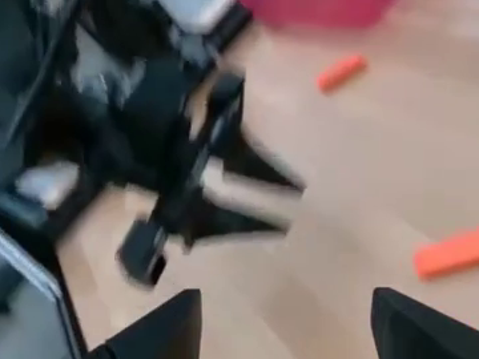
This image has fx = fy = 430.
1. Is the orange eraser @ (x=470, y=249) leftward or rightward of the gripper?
Right
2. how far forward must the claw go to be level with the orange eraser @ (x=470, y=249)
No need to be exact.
Approx. 7 inches
